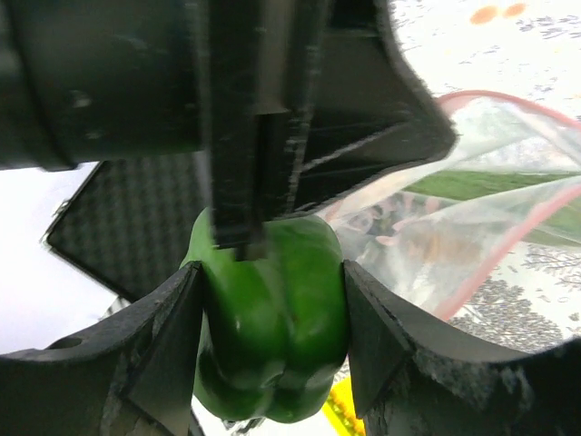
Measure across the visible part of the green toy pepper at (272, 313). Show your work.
Physical size ≈ 4.6 cm
Endpoints: (204, 320), (345, 307)
Apparent size = sqrt((345 - 204)^2 + (320 - 307)^2) = 142 px
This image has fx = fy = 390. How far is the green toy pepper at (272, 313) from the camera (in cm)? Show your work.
Depth = focal length * physical size / apparent size = 390 * 4.6 / 142 = 12.6 cm
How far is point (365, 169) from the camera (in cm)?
14.6
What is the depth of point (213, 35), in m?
0.067
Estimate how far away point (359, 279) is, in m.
0.122
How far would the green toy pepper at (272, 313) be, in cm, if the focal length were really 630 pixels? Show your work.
Depth = focal length * physical size / apparent size = 630 * 4.6 / 142 = 20.4 cm
